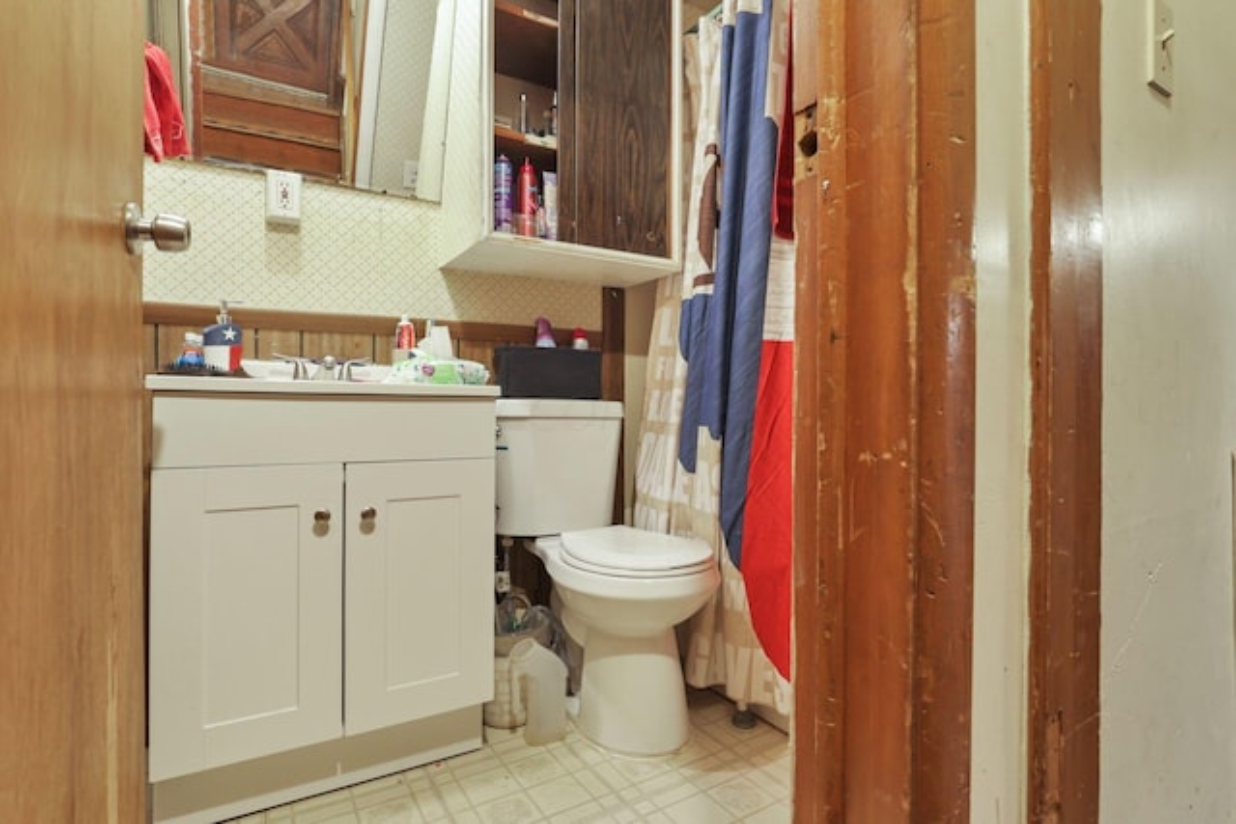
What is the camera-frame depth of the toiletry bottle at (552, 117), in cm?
173.9
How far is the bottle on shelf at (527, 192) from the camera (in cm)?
158.8
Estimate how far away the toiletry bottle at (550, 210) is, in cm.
160.9
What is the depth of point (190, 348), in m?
1.199
